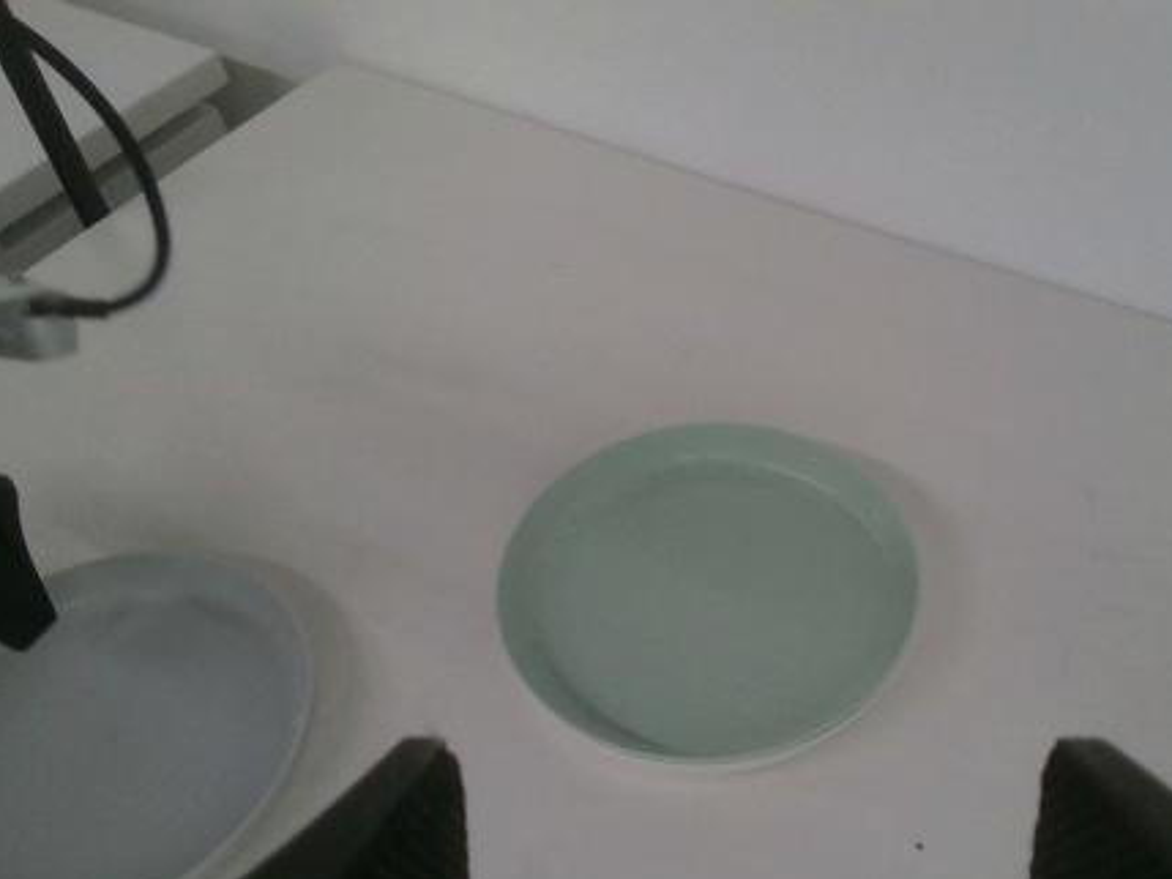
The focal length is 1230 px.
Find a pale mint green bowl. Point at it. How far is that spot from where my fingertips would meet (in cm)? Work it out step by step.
Where the fingertips would meet: pixel (743, 830), depth ≈ 11.9 cm
Pale mint green bowl: pixel (706, 585), depth ≈ 55.4 cm
Ahead = object depth − fingertip depth = 55.4 − 11.9 = 43.5 cm
Right of the fingertips ≈ 1.0 cm
Down from the fingertips ≈ 0.7 cm
Total distance = √(ahead² + right² + down²) = √(43.5² + 1.0² + 0.7²) = 43.5 cm
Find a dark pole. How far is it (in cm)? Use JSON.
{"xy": [45, 121], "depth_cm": 75.4}
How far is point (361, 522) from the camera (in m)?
0.60
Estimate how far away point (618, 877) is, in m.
0.47
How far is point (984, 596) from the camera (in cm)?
54.0
